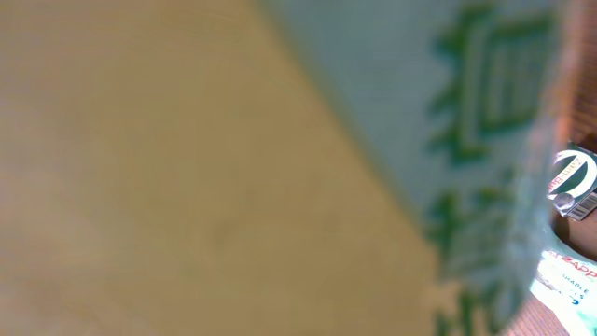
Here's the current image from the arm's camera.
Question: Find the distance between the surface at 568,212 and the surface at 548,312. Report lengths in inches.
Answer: 4.0 inches.

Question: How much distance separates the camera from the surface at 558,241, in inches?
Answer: 12.2 inches.

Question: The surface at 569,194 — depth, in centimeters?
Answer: 29.9 centimeters.

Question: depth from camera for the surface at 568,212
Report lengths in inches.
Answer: 11.7 inches.

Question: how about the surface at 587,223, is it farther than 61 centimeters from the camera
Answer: No.

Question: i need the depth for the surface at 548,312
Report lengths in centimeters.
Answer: 30.2 centimeters.

